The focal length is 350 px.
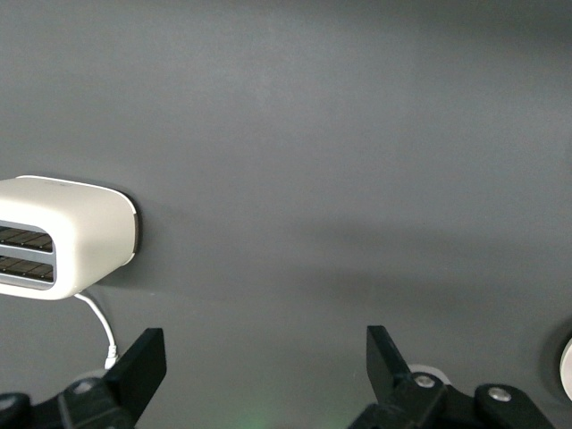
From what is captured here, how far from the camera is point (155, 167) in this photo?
560 mm

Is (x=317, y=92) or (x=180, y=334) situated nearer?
(x=317, y=92)

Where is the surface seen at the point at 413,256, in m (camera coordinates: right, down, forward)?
(0.200, 0.061, 0.555)

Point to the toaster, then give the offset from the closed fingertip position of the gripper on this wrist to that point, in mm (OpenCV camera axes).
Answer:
(72, 232), offset (-262, -44, 270)

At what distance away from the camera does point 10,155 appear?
57.9cm

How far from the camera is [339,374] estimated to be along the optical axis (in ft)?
2.032

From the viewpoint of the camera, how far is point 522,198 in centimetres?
51.9

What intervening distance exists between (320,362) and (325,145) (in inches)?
14.94

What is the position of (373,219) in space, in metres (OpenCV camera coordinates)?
(0.133, 0.002, 0.547)

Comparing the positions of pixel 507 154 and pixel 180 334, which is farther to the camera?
pixel 180 334

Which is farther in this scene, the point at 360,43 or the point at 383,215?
the point at 383,215

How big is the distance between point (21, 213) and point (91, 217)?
76 millimetres

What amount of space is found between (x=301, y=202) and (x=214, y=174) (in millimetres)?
145

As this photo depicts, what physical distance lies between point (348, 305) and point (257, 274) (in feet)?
0.529

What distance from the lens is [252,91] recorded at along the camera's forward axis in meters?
0.519

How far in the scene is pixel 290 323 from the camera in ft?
1.981

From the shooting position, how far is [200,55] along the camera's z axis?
0.514 meters

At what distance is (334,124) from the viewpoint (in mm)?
519
